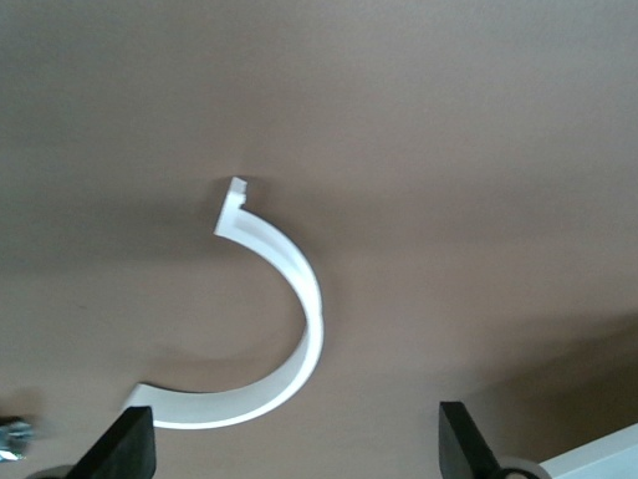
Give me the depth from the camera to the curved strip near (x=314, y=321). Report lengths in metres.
0.286 metres.
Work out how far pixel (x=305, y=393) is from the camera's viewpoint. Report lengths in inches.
13.4 inches.
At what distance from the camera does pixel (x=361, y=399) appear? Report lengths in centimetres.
34.6 centimetres.
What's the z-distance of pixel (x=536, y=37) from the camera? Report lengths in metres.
0.233 metres.
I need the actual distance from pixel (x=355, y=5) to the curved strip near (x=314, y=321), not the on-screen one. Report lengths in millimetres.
171 millimetres.
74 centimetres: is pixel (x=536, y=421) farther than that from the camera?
No.
